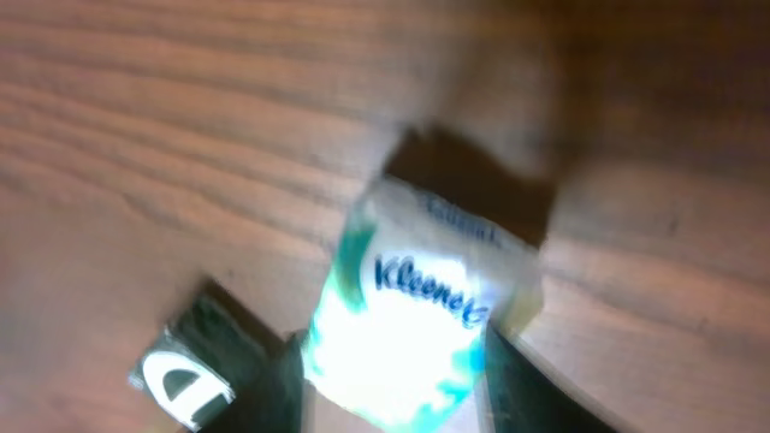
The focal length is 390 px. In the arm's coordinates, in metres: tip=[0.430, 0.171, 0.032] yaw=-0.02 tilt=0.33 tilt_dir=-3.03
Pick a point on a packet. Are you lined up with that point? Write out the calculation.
Packet: pixel (431, 274)
Spot straight below the gripper: (380, 357)
Error right in the picture ≈ 0.010 m
Error up in the picture ≈ 0.024 m
Picture right, in the arm's axes = (cos(yaw), sin(yaw)) = (cos(-0.02), sin(-0.02)) = (1.000, -0.020)
Picture up, in the arm's axes = (-sin(yaw), cos(yaw)) = (0.020, 1.000)
Move = error right * picture right + error up * picture up = 0.010 * (1.000, -0.020) + 0.024 * (0.020, 1.000) = (0.010, 0.024) m
Target = tip + move = (0.430, 0.171) + (0.010, 0.024) = (0.440, 0.195) m
Distance to move = sqrt(0.010^2 + 0.024^2) = 0.026 m
Lined up (within 0.02 m)? 0.026 >= 0.02, so no
